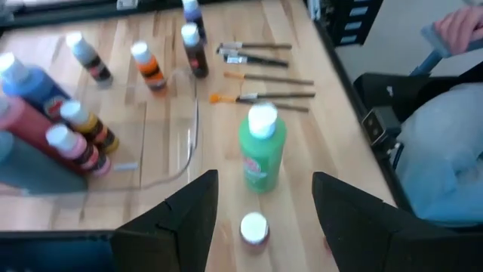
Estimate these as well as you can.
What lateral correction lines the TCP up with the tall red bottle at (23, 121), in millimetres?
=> Left 265mm
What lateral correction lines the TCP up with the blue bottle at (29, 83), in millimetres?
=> Left 272mm
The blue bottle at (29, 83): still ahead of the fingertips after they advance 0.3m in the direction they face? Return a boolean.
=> False
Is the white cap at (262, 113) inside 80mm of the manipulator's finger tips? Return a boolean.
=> False
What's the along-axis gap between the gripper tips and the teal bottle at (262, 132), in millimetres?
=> Approximately 123mm
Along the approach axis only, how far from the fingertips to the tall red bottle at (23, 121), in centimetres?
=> Approximately 17.1cm
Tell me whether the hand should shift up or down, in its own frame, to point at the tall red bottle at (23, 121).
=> Down
